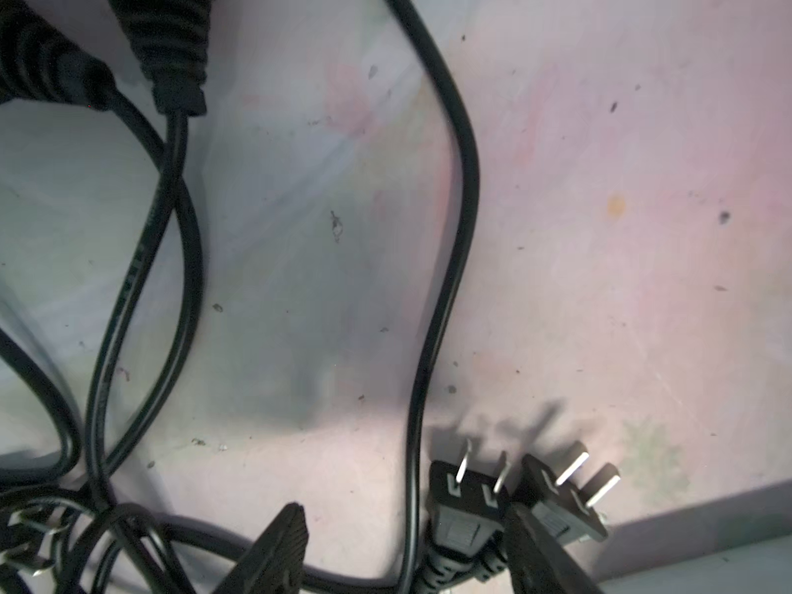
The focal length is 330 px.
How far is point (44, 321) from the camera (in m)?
0.110
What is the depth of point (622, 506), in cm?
11.9
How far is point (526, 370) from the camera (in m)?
0.109
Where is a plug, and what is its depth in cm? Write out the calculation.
Pixel: (561, 504)
Opposite edges: (520, 483), (599, 500)
Apparent span = √((599 - 520)² + (500 - 483)²) = 81 px
Physical span ≈ 2.9 cm
Depth = focal length · physical span / apparent span = 330 · 2.9 / 81 = 11.8 cm
